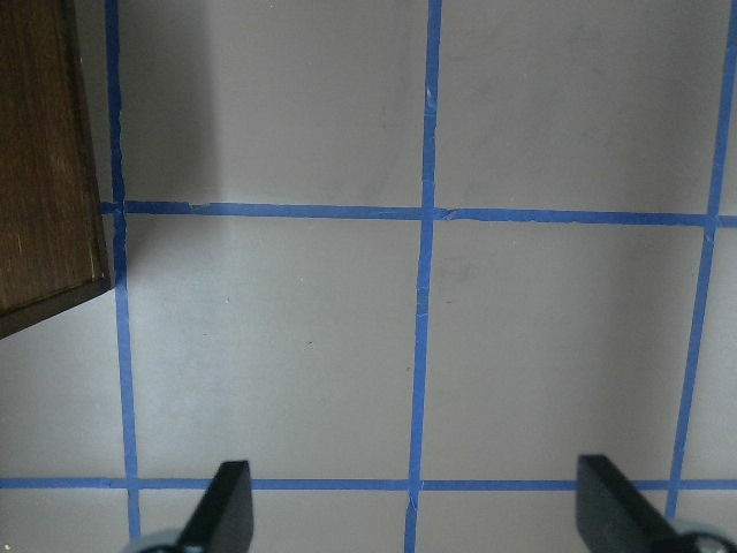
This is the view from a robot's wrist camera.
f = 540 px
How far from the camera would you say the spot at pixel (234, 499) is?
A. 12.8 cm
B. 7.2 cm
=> A
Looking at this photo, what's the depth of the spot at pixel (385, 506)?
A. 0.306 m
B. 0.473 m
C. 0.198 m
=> B
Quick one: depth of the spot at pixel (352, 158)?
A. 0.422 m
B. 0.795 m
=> A
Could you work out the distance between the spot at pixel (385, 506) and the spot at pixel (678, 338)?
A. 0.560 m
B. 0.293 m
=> B
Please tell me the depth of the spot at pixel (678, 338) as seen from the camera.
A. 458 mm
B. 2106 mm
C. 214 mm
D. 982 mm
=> A
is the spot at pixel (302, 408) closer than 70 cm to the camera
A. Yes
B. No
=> A
